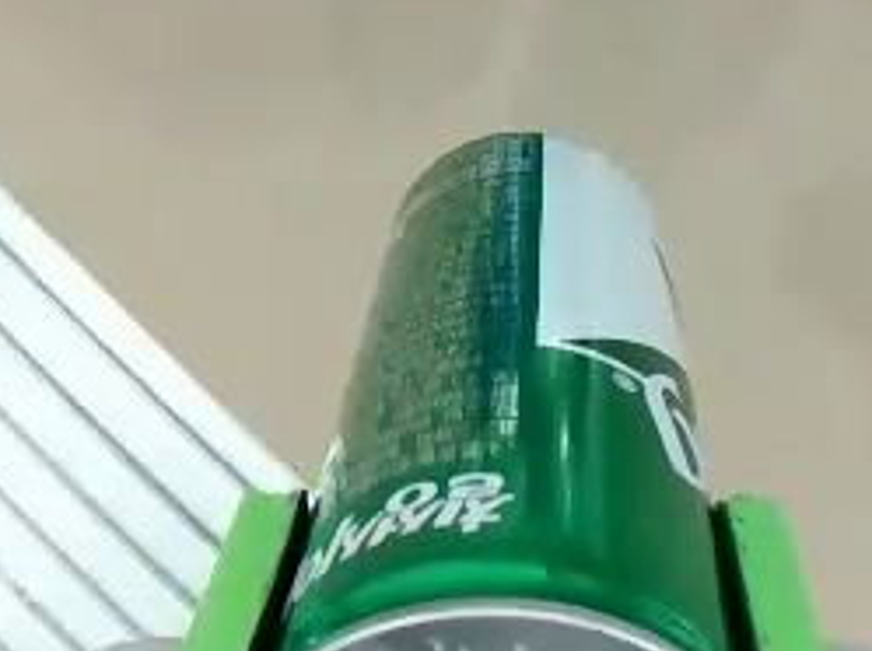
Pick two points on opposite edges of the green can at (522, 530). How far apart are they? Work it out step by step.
Actual span ≈ 4.5 cm
Edge pixels: (301, 562), (706, 504)
Apparent span = √((706 − 301)² + (562 − 504)²) = 409 px
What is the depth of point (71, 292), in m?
0.555
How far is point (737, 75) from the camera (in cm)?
40.6
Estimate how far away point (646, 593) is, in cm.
11.4
